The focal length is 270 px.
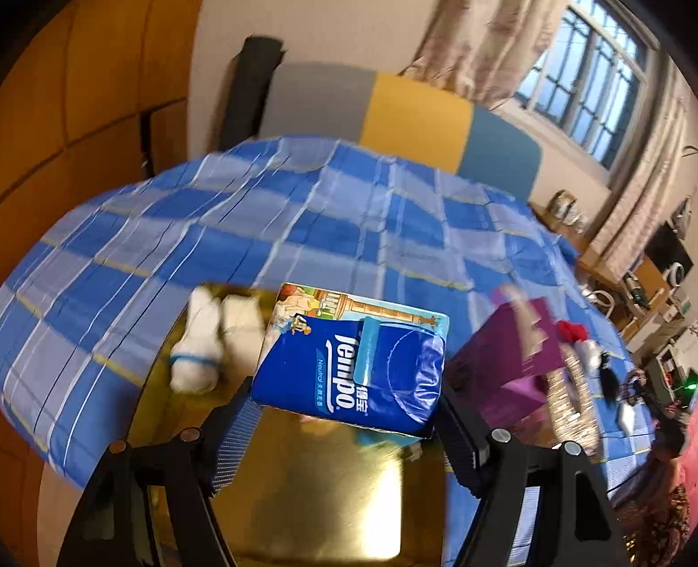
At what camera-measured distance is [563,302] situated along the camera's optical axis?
0.55 meters

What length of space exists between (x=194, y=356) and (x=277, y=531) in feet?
0.61

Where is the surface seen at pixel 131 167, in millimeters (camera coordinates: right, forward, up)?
(-854, 755, 491)

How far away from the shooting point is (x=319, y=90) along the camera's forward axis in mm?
808

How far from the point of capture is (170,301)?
32.0 cm

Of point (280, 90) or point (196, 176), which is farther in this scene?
point (280, 90)

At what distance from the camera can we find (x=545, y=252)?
62.9cm

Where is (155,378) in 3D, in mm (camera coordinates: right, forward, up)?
(-185, 200, -86)

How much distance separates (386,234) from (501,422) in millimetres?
398

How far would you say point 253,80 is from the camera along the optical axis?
0.82 meters

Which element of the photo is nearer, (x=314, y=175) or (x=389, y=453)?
(x=389, y=453)

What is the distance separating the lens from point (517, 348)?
19.9 centimetres

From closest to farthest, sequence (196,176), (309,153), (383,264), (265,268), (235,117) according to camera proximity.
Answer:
(265,268) → (383,264) → (196,176) → (309,153) → (235,117)

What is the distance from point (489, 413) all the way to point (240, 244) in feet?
1.36

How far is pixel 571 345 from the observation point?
444mm

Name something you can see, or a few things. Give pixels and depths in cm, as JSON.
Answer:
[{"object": "blue tissue pack", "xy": [355, 364], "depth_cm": 9.2}, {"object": "gold tin", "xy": [306, 497], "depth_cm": 18.9}]

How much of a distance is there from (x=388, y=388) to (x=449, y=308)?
1.204 feet

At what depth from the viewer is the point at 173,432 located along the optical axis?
19.9 centimetres
